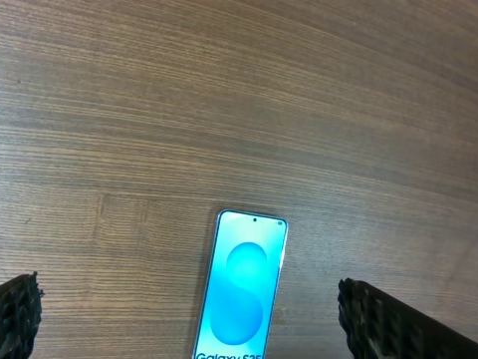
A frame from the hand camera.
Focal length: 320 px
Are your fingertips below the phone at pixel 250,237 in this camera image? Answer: Yes.
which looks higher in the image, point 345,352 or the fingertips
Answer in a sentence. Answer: The fingertips are higher in the image.
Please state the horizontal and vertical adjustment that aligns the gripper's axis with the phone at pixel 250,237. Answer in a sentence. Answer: To center the phone at pixel 250,237 on the tool axis, the gripper moves 49 mm to the right and 104 mm down.
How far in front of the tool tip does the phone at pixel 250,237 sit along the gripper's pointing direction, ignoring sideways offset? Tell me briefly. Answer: Still 171 mm.
